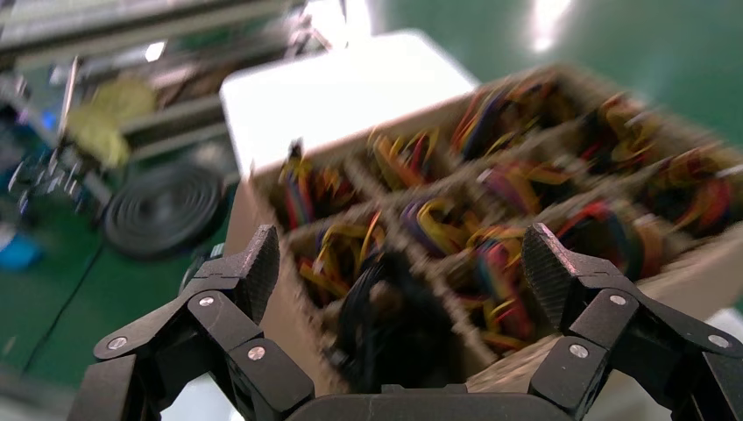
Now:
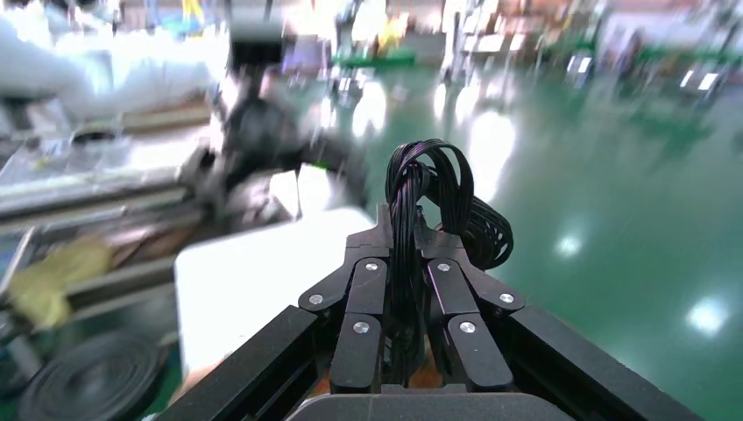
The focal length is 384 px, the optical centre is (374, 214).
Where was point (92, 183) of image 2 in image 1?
[117, 4]
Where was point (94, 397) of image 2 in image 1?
[166, 220]
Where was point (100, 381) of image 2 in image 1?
[168, 207]
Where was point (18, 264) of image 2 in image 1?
[71, 105]
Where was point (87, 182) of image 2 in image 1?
[112, 3]
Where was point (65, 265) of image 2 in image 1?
[113, 103]
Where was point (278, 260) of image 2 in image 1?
[331, 85]
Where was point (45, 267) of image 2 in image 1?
[96, 107]
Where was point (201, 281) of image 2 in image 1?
[251, 107]
